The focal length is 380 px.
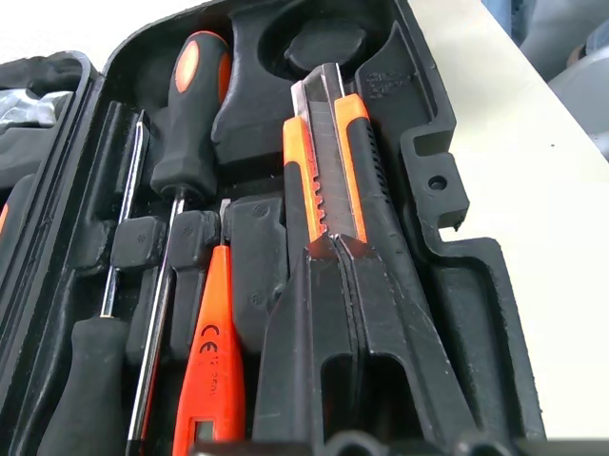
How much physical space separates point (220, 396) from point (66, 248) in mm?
84

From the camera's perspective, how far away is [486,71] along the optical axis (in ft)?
0.51

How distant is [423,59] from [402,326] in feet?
0.33

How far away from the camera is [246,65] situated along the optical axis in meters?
0.16

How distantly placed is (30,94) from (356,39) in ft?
0.55

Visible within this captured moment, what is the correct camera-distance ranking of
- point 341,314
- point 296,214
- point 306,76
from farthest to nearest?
1. point 306,76
2. point 296,214
3. point 341,314

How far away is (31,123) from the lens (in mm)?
183

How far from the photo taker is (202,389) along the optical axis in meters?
0.10

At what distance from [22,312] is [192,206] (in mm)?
65

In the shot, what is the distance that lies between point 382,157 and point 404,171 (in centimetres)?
1.3

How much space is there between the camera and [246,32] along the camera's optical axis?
16.5 centimetres

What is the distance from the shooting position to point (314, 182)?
0.373ft

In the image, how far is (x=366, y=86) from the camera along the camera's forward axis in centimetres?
13.6

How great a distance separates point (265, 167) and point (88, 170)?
2.95 inches

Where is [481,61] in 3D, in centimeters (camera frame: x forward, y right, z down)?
(15.8, 7.5, -7.2)

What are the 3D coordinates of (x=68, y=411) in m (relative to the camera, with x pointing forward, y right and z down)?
(0.103, -0.065, 0.051)

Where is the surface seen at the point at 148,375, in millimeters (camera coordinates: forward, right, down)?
(113, -47, 44)

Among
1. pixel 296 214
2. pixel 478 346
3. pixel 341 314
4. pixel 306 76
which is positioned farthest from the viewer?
pixel 306 76

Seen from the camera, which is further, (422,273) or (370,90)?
(370,90)

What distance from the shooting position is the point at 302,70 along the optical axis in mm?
153

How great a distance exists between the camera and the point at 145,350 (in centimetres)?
11.6

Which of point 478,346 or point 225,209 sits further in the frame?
point 225,209

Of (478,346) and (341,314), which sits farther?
(478,346)
